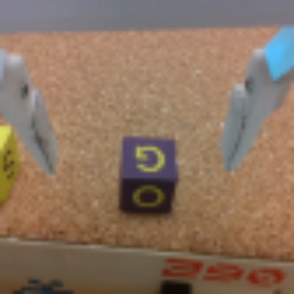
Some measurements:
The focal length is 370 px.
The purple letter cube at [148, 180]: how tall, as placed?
It's 3.6 centimetres tall.
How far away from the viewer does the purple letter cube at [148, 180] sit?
22.2 centimetres or so.
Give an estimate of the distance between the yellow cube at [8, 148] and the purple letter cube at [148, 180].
Approximately 9.0 centimetres.
